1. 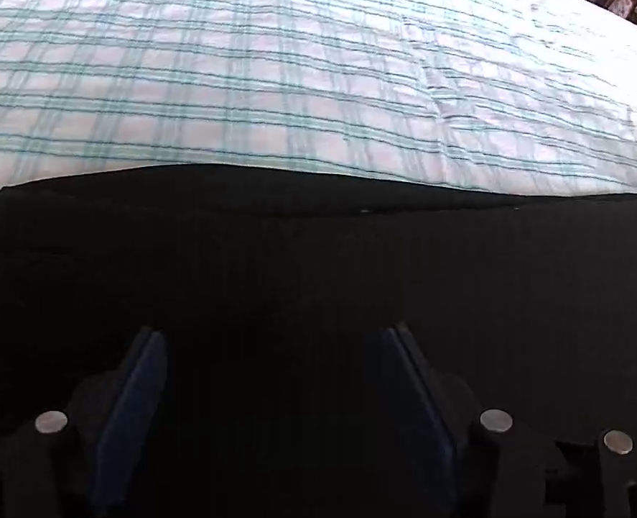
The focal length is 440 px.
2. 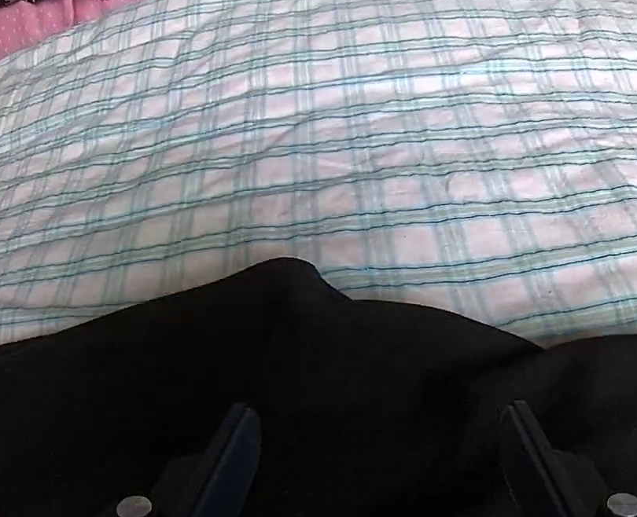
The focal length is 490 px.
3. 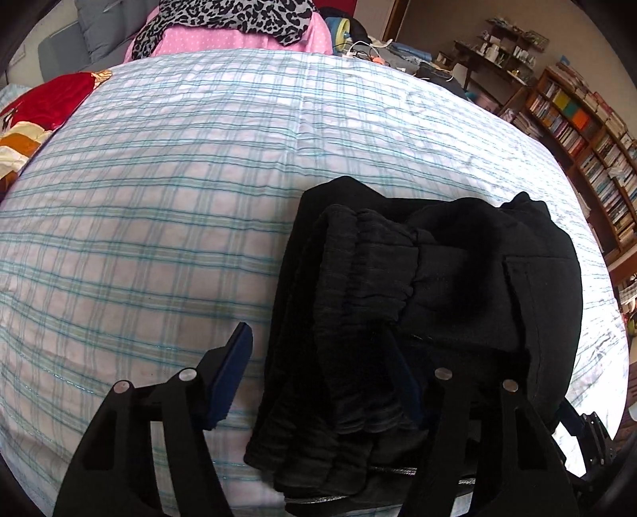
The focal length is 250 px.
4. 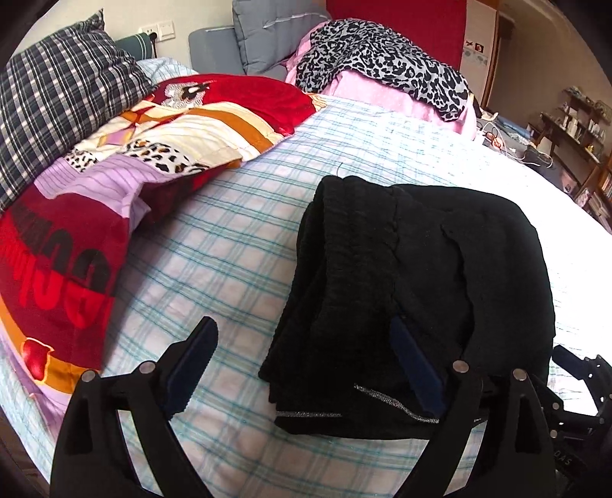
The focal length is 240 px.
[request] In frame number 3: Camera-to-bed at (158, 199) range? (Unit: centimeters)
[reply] 17.3 cm
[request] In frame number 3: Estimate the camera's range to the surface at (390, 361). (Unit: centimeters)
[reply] 8.8 cm
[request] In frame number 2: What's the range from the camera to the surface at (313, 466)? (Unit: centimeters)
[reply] 14.3 cm
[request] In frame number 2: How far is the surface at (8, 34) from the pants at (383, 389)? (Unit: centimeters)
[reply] 93.7 cm
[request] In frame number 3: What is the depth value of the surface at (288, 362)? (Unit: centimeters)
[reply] 11.4 cm
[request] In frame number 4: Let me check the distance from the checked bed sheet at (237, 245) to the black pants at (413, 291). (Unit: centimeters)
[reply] 16.1 cm
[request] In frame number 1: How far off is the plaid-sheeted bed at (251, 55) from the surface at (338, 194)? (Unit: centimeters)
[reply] 14.5 cm
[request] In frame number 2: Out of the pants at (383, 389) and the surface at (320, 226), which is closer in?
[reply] the pants at (383, 389)
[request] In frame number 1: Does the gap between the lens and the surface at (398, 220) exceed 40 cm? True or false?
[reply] false
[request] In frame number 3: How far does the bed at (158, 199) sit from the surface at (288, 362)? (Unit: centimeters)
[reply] 16.8 cm
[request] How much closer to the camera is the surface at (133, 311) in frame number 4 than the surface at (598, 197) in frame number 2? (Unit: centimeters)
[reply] 5.0 cm
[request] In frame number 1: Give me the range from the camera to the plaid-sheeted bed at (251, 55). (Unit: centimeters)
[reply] 26.7 cm
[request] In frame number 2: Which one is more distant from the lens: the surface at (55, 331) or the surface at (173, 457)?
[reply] the surface at (55, 331)
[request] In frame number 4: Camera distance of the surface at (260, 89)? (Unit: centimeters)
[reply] 36.2 cm
